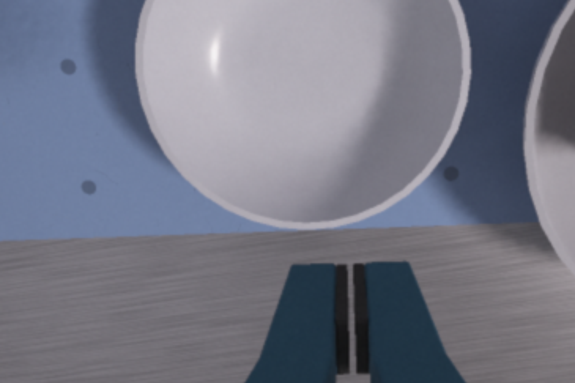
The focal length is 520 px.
Operator: For the fingertips to meet the bowl at (x=303, y=60), what sideways, vertical and forward/back shift is required? A rough figure will do.
Robot: 1 inch to the left / 1 inch up / 5 inches forward
Operator: Gripper fingertips — closer to the bowl at (x=574, y=122) or the spot at pixel (x=186, y=361)?
Robot: the bowl at (x=574, y=122)
